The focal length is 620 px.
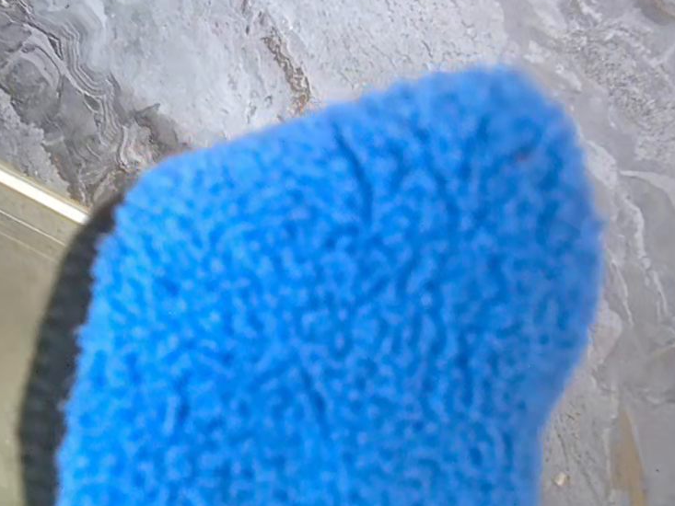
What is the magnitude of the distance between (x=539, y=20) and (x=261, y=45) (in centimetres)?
14.2

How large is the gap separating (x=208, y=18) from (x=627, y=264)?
251 mm

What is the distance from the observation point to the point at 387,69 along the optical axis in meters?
0.33

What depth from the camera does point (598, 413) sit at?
25.0cm

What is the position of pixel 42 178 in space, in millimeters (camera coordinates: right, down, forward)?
(-168, -38, 340)

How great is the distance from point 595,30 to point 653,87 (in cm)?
3.9

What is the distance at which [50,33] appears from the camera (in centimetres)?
37.9

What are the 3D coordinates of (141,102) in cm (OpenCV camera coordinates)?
(-11.3, -7.8, 34.8)

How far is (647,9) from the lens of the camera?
31.5cm

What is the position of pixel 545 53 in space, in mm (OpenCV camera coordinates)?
(97, -87, 315)

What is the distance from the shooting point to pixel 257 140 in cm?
6.3

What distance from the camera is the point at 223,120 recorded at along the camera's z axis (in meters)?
0.33

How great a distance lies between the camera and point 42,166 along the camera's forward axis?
0.34 m

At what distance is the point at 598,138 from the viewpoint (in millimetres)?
294

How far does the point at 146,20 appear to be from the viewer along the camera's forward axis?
1.212 feet
